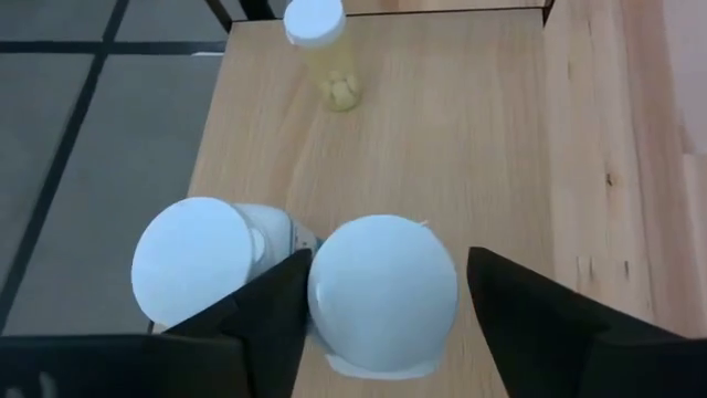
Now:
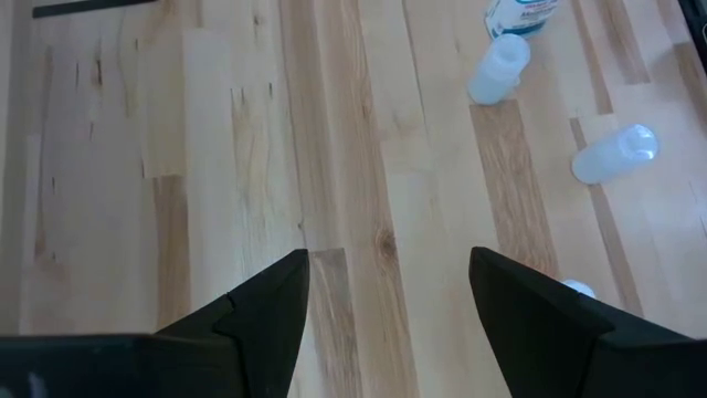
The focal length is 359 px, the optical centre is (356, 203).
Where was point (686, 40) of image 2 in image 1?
out of view
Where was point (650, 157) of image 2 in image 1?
out of view
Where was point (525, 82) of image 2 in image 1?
out of view
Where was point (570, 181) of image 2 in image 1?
out of view
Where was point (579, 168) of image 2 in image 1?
out of view
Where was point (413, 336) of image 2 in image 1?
out of view
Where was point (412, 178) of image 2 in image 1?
out of view
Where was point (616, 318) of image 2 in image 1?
on the gripper
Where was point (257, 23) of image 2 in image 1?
[610, 183]
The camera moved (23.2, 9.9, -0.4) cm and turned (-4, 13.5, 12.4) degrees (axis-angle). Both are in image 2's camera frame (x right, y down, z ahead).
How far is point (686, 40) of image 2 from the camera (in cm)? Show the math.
In image 1: out of view, so can't triangulate
Estimated depth: about 34.8 cm
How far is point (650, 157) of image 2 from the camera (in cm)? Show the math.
In image 1: out of view, so can't triangulate
Estimated depth: about 25.9 cm
